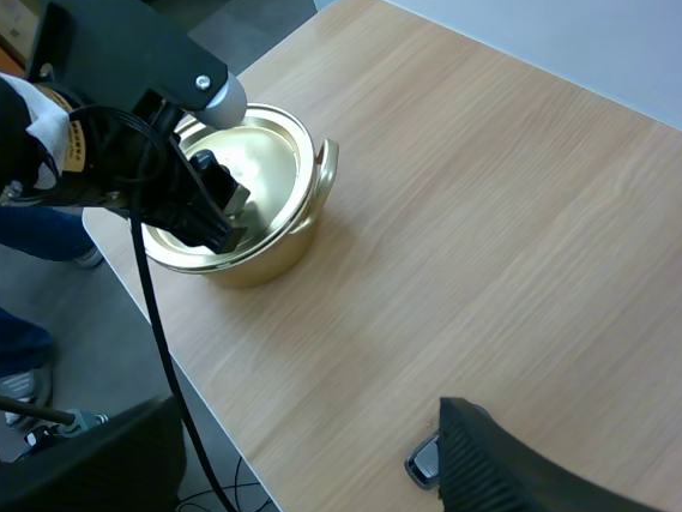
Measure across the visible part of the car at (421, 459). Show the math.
Actual size ≈ 2.9 cm
Edges: (420, 488), (422, 442)
Size in the image = sqrt((422 - 420)^2 + (488 - 442)^2) = 46 px
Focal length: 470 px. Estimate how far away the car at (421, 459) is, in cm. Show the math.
Distance = focal length * actual size / size in the image = 470 * 2.9 / 46 = 29.6 cm
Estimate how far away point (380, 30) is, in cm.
54.8
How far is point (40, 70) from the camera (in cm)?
23.0
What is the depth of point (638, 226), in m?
0.363
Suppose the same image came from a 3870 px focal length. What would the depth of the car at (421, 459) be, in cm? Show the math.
Distance = focal length * actual size / size in the image = 3870 * 2.9 / 46 = 244.0 cm
